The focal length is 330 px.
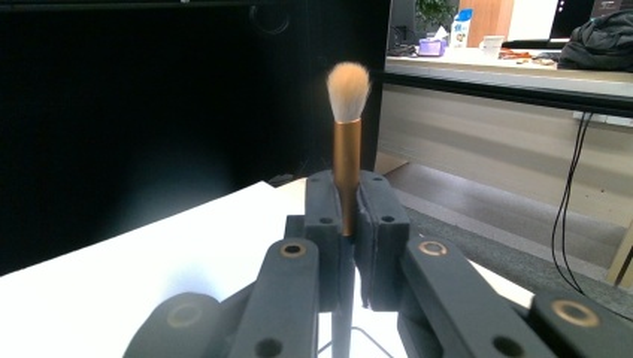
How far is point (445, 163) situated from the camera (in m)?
1.48

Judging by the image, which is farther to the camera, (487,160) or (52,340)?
(487,160)

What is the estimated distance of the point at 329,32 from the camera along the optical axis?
1.30 m

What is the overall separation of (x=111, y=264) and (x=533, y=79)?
1.14 m

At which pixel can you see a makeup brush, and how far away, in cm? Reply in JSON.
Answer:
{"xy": [347, 142], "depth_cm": 9.2}

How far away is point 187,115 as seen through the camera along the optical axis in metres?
1.22

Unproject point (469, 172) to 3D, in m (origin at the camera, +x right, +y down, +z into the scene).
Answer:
(0.670, -0.026, 1.409)

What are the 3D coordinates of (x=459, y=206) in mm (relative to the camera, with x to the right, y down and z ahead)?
(727, 144, 1642)

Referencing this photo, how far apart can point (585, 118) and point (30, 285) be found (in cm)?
139.8

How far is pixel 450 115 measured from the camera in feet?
4.58

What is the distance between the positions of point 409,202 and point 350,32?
3.000 feet

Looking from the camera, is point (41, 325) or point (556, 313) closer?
point (556, 313)

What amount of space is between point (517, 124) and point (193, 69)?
47.99 inches

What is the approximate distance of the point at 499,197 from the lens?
5.522 ft

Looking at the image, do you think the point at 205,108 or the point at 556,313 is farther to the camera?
the point at 205,108

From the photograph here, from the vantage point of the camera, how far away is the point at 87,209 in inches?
43.84

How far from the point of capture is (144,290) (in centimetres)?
36.9

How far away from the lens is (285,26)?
1.37 m
